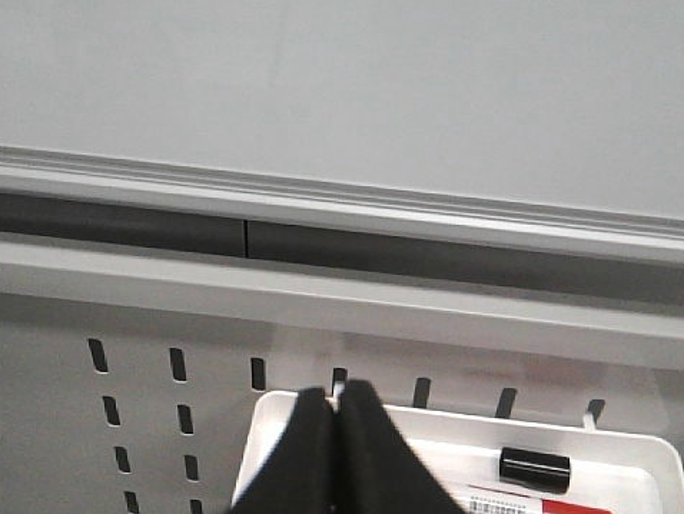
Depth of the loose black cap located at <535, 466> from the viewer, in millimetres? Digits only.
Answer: 344
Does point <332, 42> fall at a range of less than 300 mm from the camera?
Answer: Yes
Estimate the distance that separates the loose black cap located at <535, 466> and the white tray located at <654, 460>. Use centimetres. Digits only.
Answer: 5.7
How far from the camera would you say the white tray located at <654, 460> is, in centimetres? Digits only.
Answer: 34.5
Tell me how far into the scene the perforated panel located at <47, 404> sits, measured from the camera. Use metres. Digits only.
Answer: 0.381
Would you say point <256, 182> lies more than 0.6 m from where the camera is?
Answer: No
